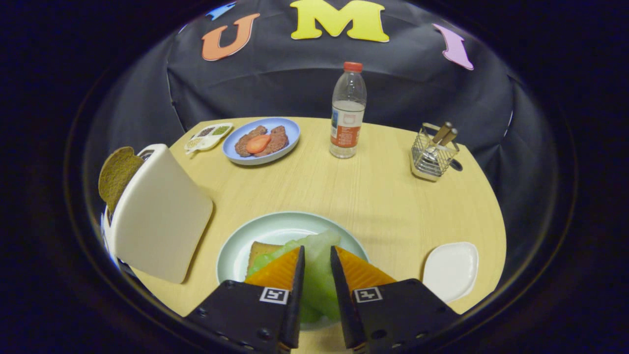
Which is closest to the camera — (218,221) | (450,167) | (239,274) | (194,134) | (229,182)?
(239,274)

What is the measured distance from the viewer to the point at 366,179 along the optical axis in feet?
1.011

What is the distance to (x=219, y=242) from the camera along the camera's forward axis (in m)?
0.199

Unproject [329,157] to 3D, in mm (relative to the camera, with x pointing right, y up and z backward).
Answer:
(24, 60, -358)

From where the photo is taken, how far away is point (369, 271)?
0.300ft

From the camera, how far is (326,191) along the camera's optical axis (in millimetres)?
285

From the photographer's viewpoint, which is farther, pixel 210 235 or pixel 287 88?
pixel 287 88

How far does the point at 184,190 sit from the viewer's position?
0.163 metres

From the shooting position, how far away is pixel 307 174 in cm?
31.5

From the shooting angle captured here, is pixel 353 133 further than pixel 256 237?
Yes

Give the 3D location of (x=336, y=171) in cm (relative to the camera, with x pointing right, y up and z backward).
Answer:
(3.5, 1.9, -32.2)

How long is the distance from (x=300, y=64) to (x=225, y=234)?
0.643 meters

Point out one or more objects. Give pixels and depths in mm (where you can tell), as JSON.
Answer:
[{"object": "greens", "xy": [314, 275]}, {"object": "toaster", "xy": [157, 216]}, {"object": "bottle", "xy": [348, 110], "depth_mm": 256}, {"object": "bread", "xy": [260, 251]}]

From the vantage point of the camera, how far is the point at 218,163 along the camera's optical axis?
33.8 centimetres

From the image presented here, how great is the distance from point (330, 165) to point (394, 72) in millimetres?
498

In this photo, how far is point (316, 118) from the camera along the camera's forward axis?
1.679 ft

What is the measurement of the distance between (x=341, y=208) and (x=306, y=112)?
1.680 ft

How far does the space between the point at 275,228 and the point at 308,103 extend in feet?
1.827
